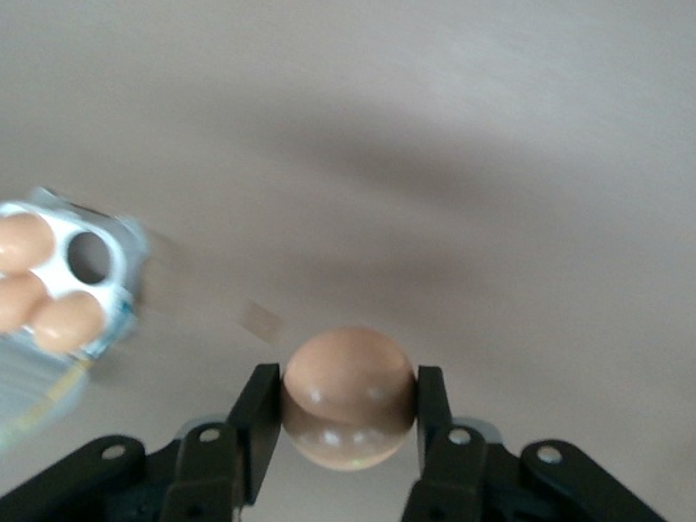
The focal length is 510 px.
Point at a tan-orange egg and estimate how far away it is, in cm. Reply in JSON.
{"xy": [65, 322], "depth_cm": 34.0}
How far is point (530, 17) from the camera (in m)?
0.311
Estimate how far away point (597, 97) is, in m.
0.315
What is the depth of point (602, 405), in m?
0.354
